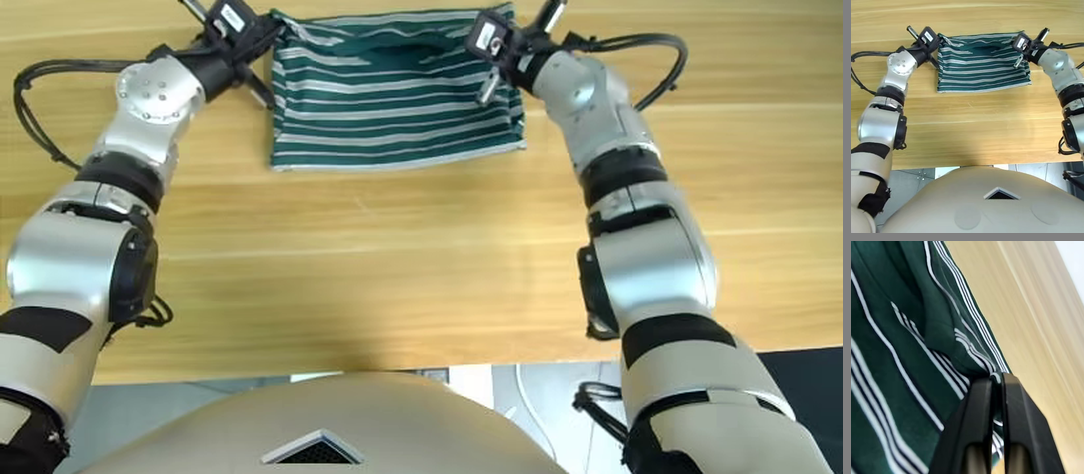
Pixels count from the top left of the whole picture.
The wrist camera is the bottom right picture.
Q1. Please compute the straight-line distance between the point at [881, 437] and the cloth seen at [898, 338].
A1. about 6.1 cm

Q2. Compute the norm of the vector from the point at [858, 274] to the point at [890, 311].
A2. about 2.9 cm

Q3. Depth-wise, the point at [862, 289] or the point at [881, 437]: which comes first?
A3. the point at [881, 437]

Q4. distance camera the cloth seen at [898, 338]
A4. about 10.8 cm

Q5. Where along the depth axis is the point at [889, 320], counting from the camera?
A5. about 11.0 cm

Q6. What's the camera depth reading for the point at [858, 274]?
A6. about 10.8 cm

